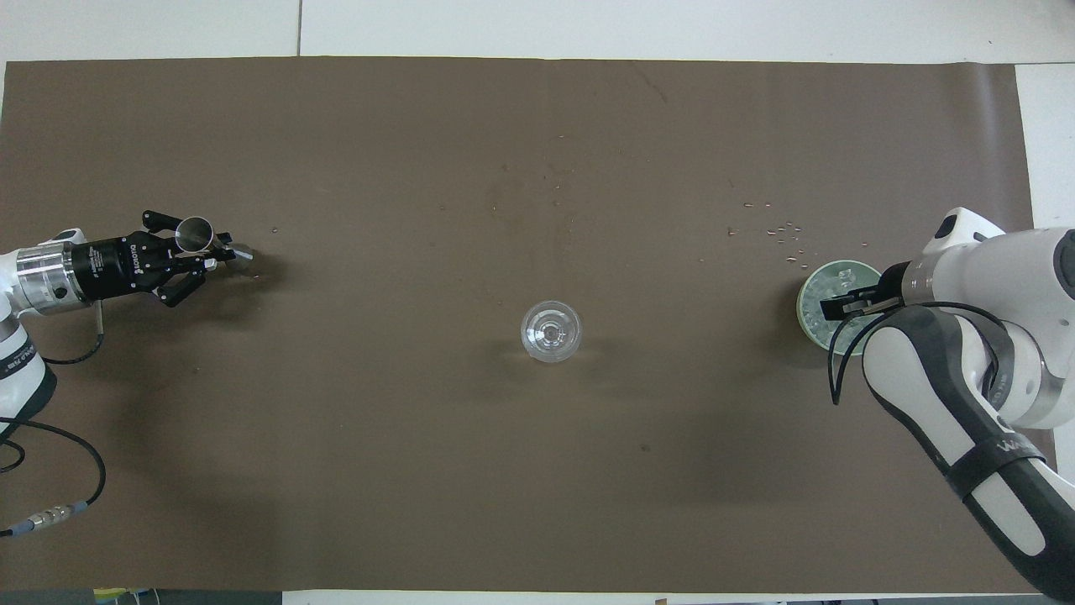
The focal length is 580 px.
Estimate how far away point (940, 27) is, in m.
0.916
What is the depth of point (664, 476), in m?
0.832
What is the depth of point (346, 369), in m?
0.848
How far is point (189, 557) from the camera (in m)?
0.809
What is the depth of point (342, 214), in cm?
87.6
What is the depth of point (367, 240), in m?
0.873
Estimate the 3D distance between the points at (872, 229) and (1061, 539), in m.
0.591
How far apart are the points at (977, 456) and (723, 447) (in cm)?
42.2
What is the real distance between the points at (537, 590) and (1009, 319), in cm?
65.0
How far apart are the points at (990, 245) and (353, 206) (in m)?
0.784
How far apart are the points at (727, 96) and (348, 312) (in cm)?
66.6
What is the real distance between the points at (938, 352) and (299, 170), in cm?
84.0
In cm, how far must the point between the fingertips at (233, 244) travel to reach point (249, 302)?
9.7
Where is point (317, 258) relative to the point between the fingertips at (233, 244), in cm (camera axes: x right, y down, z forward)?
8.9, 1.4, 6.9
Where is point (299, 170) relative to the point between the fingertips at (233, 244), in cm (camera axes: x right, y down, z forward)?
5.6, -12.1, 8.3
